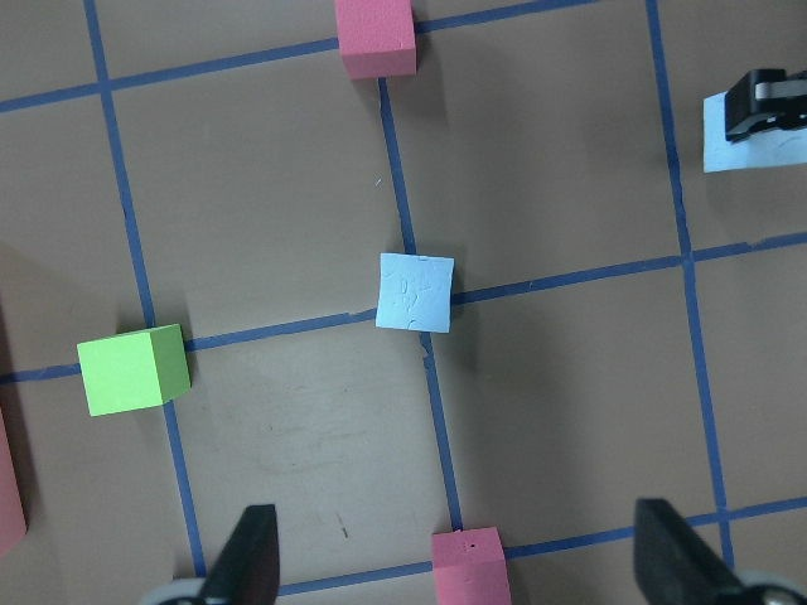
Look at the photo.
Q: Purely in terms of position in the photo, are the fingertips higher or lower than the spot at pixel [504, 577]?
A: higher
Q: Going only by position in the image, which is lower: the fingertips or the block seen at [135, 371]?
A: the fingertips
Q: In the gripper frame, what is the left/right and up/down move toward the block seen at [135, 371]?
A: left 9.2 inches, down 1.2 inches
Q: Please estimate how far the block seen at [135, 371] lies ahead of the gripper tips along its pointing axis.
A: approx. 12.1 inches
